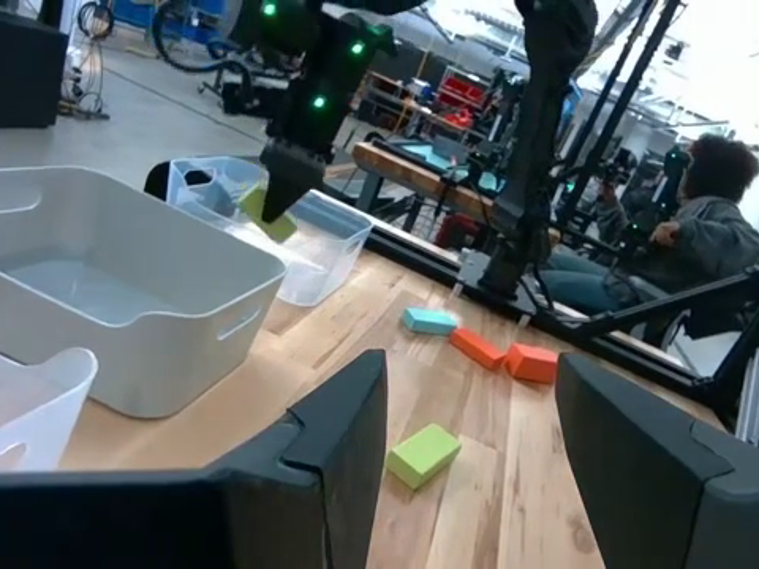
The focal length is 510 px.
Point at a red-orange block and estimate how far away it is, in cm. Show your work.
Location: (470, 342)
Opposite edges: (454, 332), (500, 364)
Apparent size = sqrt((500 - 454)^2 + (364 - 332)^2) = 56 px
Actual size ≈ 6.3 cm
Depth = focal length * actual size / apparent size = 510 * 6.3 / 56 = 57.4 cm
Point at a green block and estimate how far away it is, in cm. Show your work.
Location: (424, 452)
Opposite edges: (410, 439), (437, 472)
Apparent size = sqrt((437 - 410)^2 + (472 - 439)^2) = 43 px
Actual size ≈ 2.9 cm
Depth = focal length * actual size / apparent size = 510 * 2.9 / 43 = 34.4 cm
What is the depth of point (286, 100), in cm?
42.2
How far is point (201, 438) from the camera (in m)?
0.307
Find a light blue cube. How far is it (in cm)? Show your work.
Location: (424, 321)
Opposite edges: (402, 318), (457, 324)
Apparent size = sqrt((457 - 402)^2 + (324 - 318)^2) = 55 px
Actual size ≈ 6.6 cm
Depth = focal length * actual size / apparent size = 510 * 6.6 / 55 = 61.2 cm
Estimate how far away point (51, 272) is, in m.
0.389
